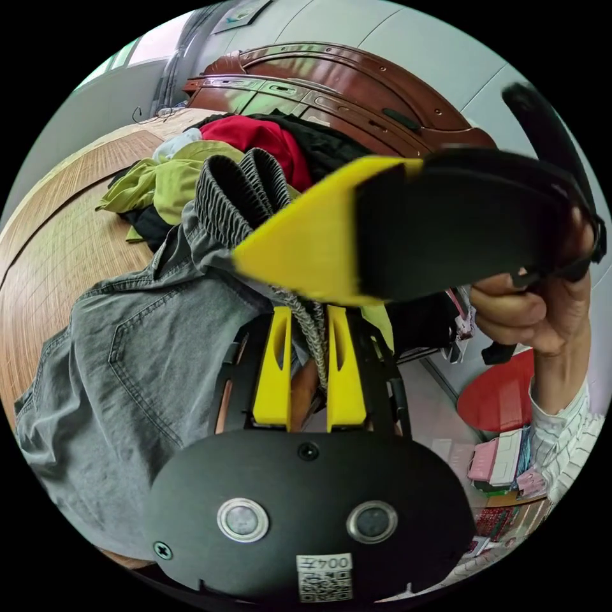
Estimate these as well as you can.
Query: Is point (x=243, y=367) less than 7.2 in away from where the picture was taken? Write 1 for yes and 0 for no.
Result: 1
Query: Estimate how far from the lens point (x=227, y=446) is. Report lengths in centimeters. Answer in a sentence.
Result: From where the picture was taken, point (x=227, y=446) is about 4.5 cm away.
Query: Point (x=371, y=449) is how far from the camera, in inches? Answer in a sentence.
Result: Point (x=371, y=449) sits 1.8 in from the camera.
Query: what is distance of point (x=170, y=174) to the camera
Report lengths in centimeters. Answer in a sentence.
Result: Looking through the camera, point (x=170, y=174) is about 14.3 cm away.
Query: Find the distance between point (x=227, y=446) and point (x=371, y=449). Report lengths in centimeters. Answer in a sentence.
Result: Measured in 3D, the distance from point (x=227, y=446) to point (x=371, y=449) is 4.6 cm.
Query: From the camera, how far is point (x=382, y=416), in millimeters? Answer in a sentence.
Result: Point (x=382, y=416) has a depth from the camera of 61 mm.
